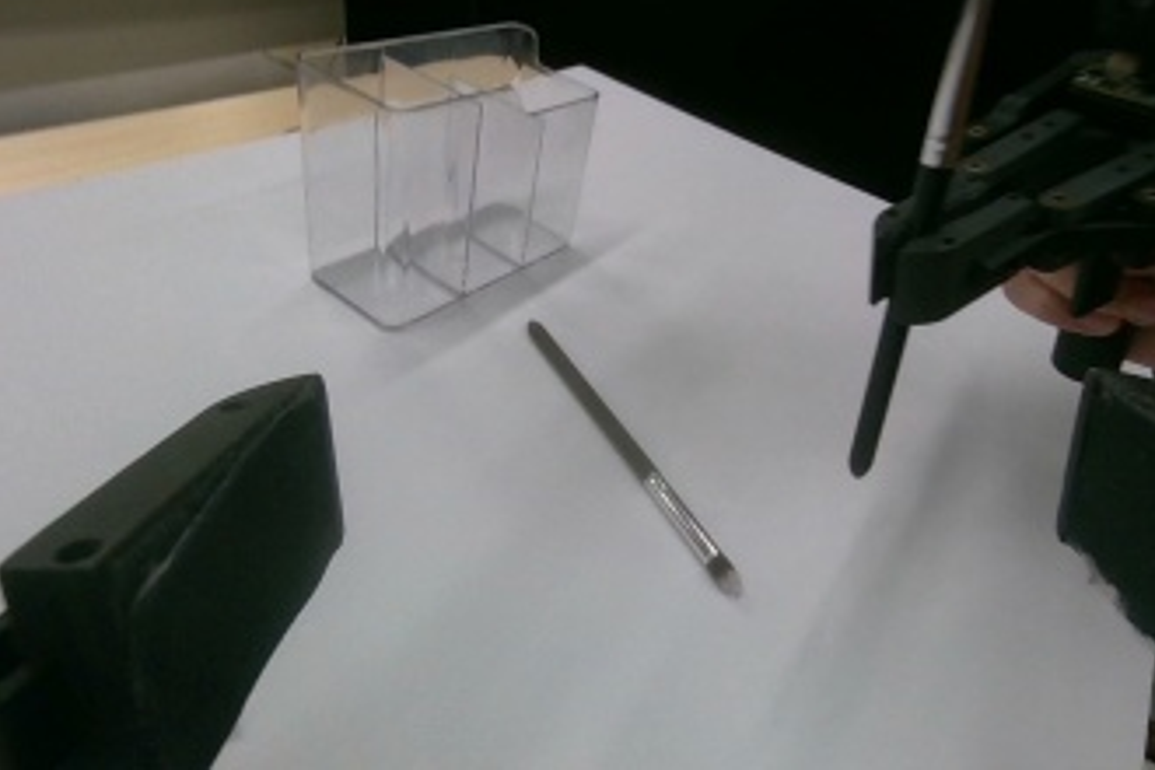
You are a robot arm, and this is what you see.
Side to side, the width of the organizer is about 5.1 in.
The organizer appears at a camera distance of 11.4 in.
